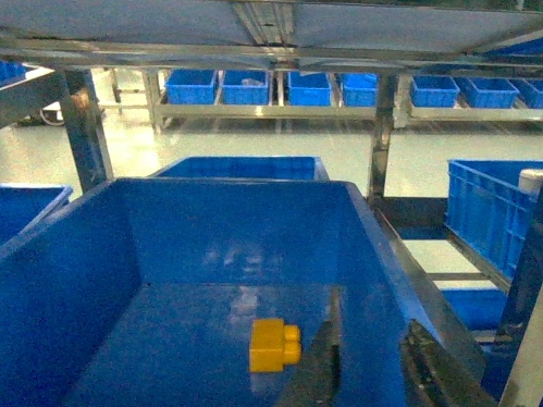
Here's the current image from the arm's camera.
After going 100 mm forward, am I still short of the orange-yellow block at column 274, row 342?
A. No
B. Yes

B

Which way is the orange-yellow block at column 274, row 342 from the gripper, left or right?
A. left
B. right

A

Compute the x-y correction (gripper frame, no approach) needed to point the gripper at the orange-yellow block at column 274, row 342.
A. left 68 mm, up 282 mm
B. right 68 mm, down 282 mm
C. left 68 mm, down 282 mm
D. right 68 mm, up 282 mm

C

